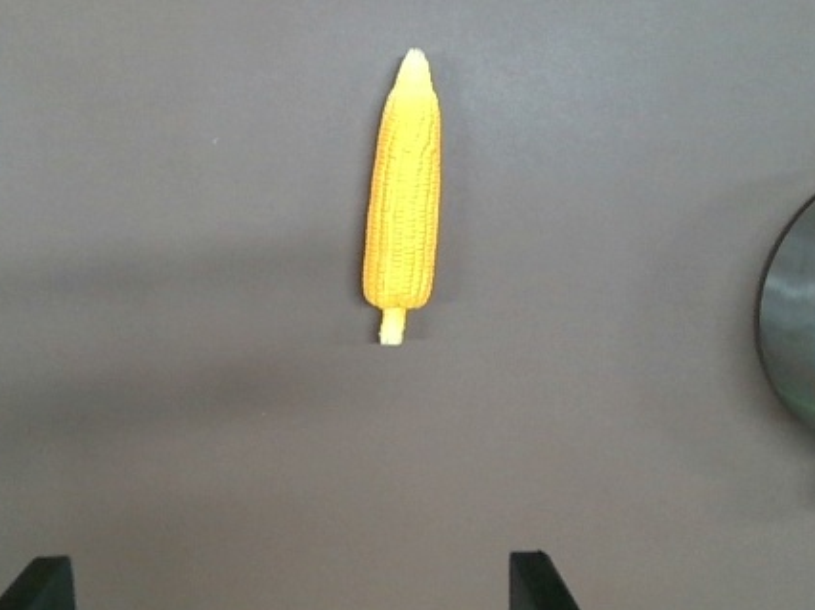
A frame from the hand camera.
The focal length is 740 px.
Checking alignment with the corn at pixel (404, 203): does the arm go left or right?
right
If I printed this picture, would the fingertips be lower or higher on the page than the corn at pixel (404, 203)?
lower
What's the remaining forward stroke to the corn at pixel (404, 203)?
about 36.1 centimeters
